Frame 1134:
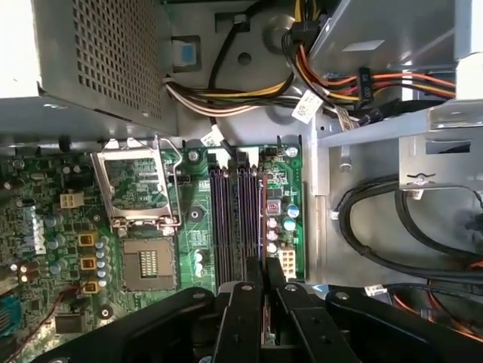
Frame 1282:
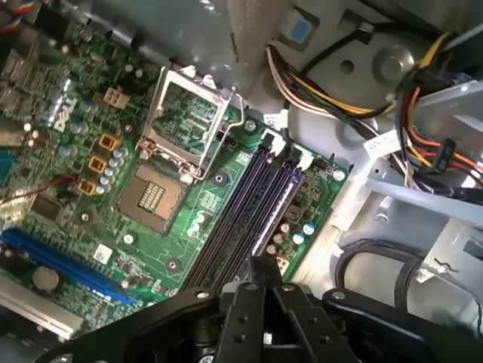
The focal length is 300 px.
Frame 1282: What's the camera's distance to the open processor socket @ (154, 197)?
about 8.6 inches
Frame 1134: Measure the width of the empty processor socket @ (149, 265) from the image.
about 1.5 inches
